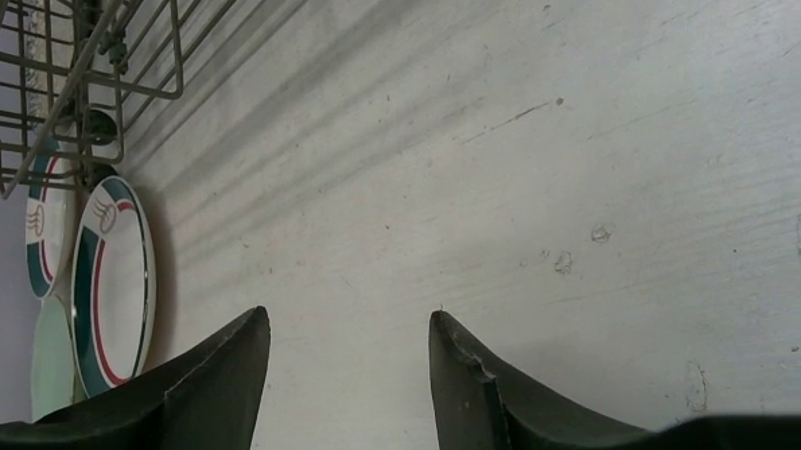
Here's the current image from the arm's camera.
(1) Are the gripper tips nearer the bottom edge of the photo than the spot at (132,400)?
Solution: no
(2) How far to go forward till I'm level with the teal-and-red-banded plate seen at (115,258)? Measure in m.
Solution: 0.232
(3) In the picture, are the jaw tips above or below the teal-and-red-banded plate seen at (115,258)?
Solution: below
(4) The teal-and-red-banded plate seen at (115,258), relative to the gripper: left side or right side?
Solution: left
